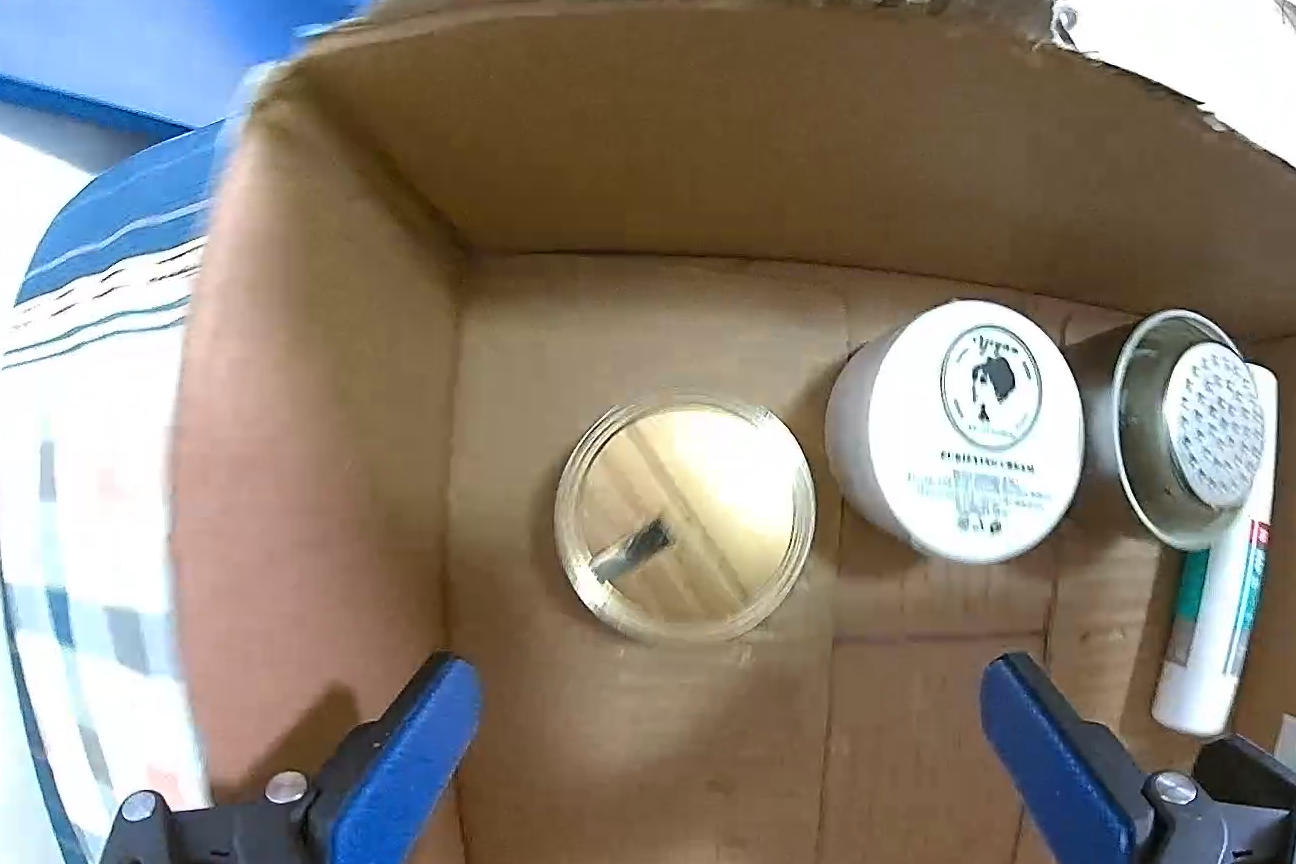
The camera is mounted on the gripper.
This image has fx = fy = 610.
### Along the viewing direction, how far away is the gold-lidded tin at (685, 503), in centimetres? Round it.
16 cm

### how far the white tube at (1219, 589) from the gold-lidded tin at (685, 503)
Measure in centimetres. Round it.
20 cm

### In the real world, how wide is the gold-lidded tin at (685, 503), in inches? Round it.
3 in

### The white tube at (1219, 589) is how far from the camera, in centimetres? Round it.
17 cm

